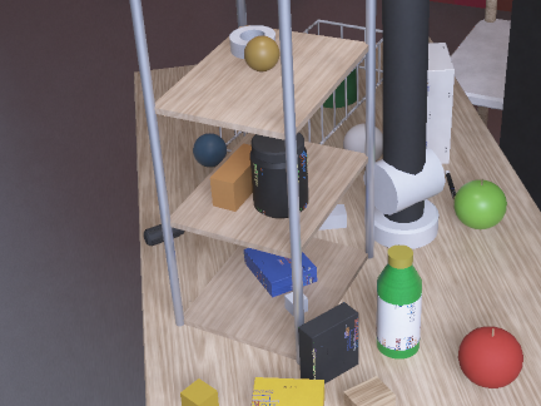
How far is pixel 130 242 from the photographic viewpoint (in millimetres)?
2678

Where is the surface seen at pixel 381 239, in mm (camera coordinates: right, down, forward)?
(158, 53, 1421)

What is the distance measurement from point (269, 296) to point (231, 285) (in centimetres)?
6.0

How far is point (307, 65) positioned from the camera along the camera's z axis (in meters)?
1.179

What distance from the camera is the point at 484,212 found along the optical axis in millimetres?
1407

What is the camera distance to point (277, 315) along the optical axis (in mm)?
1305

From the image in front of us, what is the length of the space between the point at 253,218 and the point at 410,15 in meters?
0.321

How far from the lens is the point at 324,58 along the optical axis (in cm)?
119.2

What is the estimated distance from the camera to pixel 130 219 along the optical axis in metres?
2.766

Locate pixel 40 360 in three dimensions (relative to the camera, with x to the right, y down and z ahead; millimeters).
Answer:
(-553, 380, 2310)

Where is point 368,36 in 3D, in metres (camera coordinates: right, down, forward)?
(0.120, -0.204, 1.208)

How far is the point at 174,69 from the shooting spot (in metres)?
1.927

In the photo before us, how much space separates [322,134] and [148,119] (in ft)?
1.902

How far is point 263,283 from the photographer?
4.424ft

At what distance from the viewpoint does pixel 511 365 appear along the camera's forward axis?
1156 millimetres
